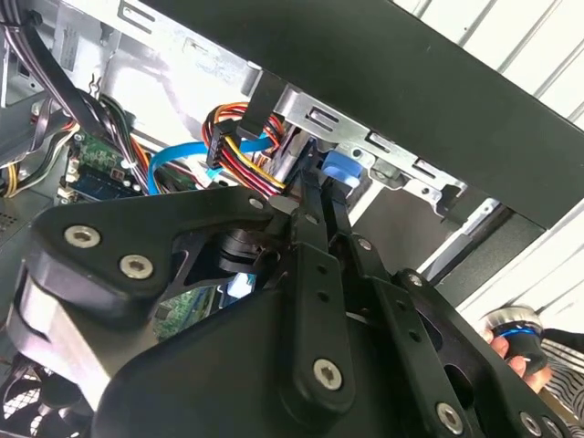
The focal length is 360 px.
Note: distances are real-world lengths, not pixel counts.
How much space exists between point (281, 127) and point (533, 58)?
8.28 inches

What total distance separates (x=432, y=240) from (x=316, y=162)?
6.9 cm

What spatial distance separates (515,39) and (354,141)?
21.9 cm

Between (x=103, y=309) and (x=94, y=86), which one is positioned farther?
(x=94, y=86)

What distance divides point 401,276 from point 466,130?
5.6 centimetres

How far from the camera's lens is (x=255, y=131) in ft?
0.44

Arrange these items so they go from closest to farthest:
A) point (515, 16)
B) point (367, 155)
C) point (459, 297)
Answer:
point (367, 155), point (459, 297), point (515, 16)

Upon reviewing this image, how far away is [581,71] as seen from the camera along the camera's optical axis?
276 mm

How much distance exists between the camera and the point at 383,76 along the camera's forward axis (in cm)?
11.6

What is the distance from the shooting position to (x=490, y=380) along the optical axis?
3.54 inches

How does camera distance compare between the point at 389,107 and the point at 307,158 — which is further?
the point at 307,158

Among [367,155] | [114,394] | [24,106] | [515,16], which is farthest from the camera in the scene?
[515,16]

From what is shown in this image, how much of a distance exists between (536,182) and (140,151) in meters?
0.23

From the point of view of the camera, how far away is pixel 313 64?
11.5cm

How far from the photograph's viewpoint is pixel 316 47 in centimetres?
11.2

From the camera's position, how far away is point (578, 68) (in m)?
0.28

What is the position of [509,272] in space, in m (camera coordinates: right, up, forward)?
(0.237, -0.061, 0.388)

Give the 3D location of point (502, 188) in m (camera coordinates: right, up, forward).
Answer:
(0.081, 0.011, 0.137)

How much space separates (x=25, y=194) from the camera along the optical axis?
0.34 meters

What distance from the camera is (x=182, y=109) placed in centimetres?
30.4

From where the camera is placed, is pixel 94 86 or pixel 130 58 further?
pixel 130 58

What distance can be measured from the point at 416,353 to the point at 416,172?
0.08 m

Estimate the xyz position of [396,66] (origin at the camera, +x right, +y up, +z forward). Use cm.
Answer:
(3.4, 4.8, 11.4)
